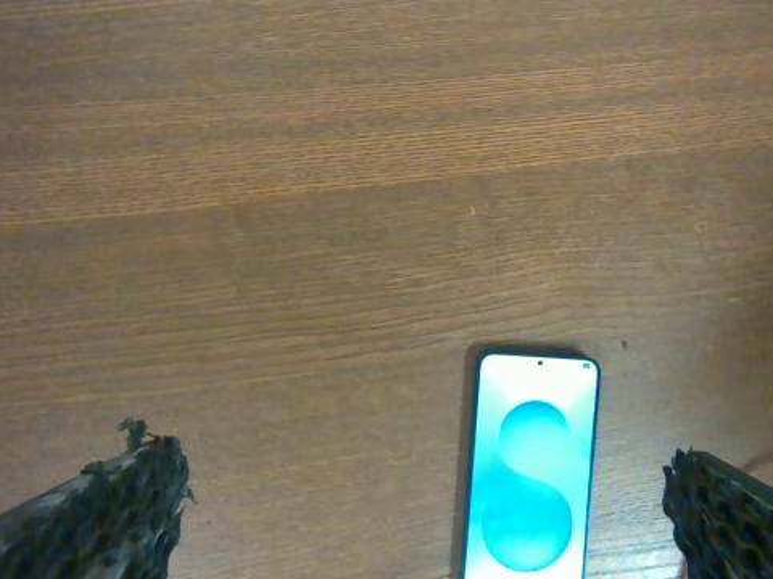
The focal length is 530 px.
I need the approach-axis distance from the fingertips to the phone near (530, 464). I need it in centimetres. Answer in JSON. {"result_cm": 16.8}
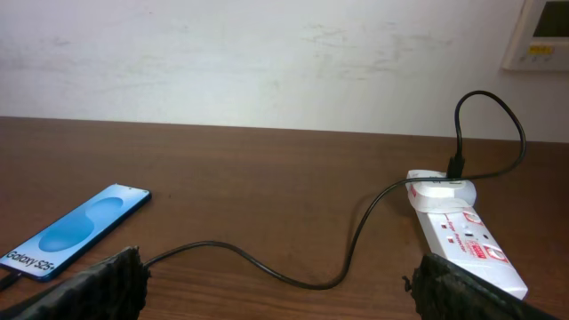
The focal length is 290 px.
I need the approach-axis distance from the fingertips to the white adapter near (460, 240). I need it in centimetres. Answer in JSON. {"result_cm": 16.9}
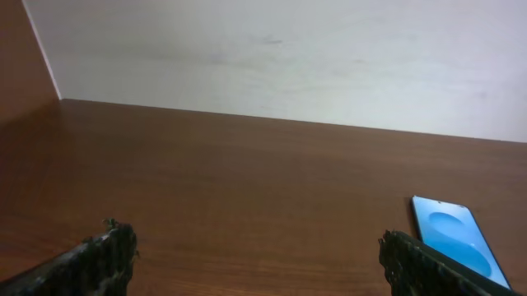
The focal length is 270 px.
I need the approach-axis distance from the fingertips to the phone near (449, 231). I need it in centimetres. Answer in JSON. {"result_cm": 18.4}
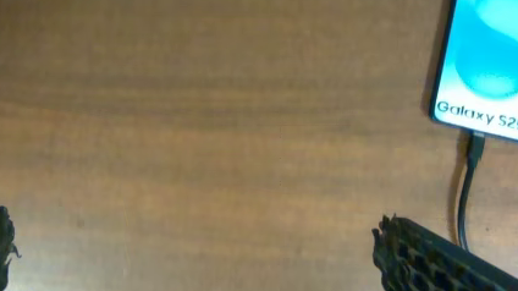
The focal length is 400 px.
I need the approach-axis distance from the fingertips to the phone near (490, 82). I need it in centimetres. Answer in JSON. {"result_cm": 21.6}
